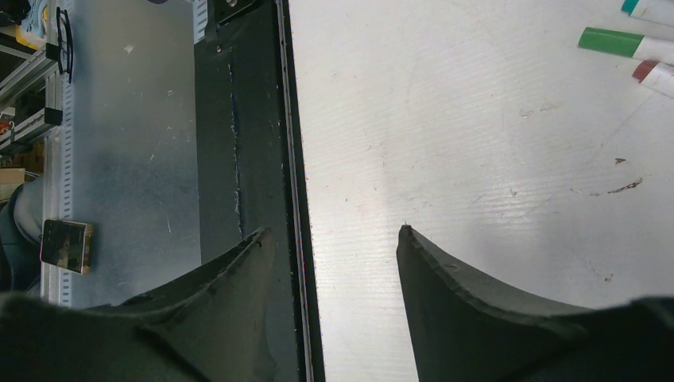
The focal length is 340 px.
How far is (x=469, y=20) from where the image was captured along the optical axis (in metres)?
0.260

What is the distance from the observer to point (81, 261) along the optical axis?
526 mm

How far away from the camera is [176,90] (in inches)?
17.61

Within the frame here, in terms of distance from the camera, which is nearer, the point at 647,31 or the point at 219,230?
the point at 647,31

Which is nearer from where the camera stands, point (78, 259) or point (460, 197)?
point (460, 197)

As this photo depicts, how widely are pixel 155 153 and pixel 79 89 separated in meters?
0.282

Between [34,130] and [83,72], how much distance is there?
6.49 inches

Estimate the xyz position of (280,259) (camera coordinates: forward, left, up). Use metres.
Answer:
(0.339, 0.057, -0.065)

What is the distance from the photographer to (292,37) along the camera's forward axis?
350 millimetres

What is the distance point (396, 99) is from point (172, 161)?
1.003 feet

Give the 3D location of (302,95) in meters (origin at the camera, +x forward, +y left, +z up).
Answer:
(0.338, 0.035, 0.097)

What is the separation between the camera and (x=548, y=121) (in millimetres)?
229

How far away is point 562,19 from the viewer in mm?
228

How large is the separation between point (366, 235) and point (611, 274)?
0.545 ft

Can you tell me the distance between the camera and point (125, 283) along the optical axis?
0.479 m

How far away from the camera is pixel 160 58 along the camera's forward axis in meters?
0.473

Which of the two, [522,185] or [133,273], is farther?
[133,273]
